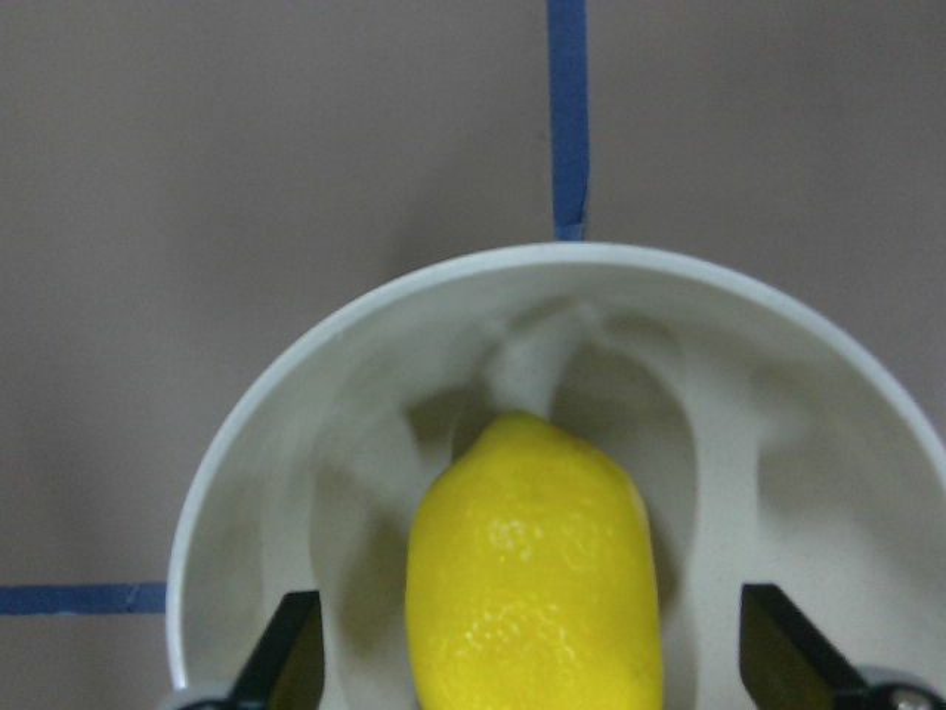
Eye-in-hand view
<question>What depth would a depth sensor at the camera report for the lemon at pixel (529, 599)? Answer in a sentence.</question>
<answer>Looking through the camera, the lemon at pixel (529, 599) is about 146 mm away.</answer>
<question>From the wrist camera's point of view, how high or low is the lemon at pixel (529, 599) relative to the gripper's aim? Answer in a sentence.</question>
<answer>The vertical component of the lemon at pixel (529, 599)'s offset from the gripper axis, in the wrist image, is 7 mm up.</answer>
